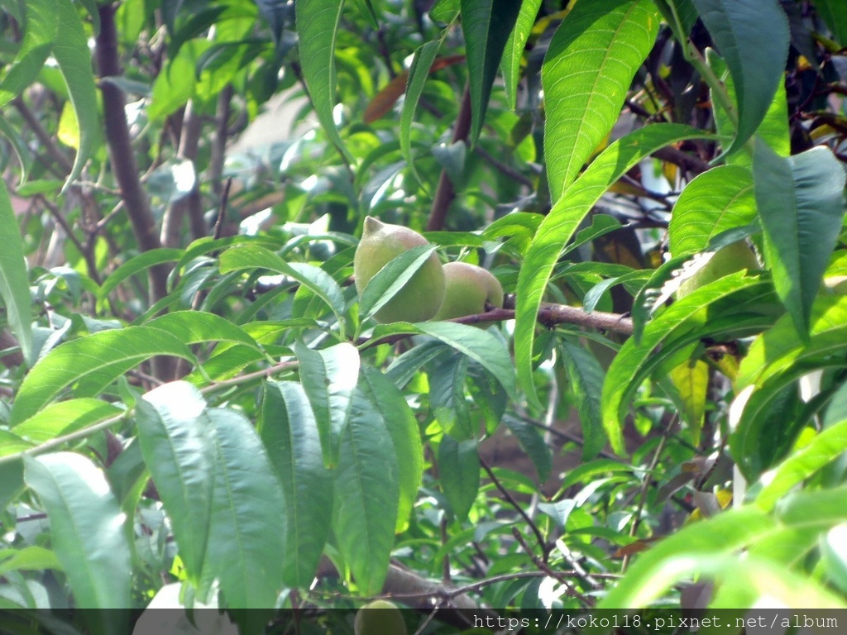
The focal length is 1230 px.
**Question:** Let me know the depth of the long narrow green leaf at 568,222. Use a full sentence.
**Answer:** From where the picture was taken, the long narrow green leaf at 568,222 is about 47.1cm away.

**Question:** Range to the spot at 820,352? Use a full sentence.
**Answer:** Measured from the camera, the spot at 820,352 is 44.0cm away.

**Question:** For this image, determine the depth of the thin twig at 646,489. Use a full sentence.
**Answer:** Seen from the camera, the thin twig at 646,489 lies at a depth of 75.0cm.

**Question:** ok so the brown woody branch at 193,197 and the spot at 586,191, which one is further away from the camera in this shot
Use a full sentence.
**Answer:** Of the brown woody branch at 193,197 and the spot at 586,191, the camera is farther from the brown woody branch at 193,197.

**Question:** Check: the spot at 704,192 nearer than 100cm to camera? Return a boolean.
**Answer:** True

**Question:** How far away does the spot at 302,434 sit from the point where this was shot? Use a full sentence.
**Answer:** The spot at 302,434 lies at roughly 45.1cm from the camera.

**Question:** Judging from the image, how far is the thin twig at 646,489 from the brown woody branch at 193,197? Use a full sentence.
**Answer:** A straight line from the thin twig at 646,489 to the brown woody branch at 193,197 would be 41.6cm long.

